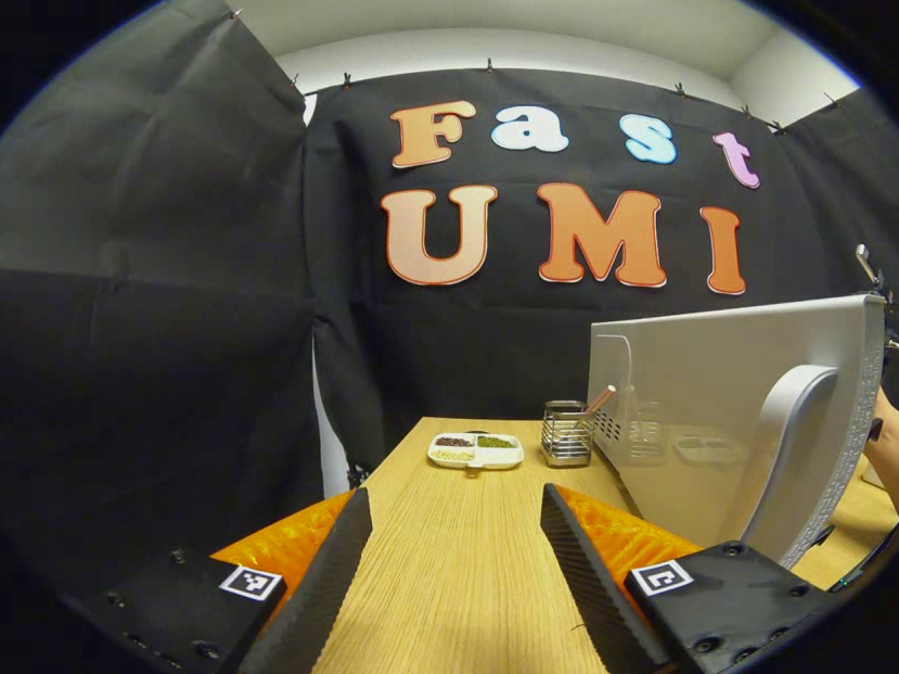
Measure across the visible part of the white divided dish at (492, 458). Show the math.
True size ≈ 16.5 cm
Edges: (427, 451), (522, 451)
Size in pixels = 522 - 427 = 95 px
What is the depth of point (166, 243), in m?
0.476
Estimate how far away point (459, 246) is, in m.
0.897
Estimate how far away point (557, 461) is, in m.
0.521
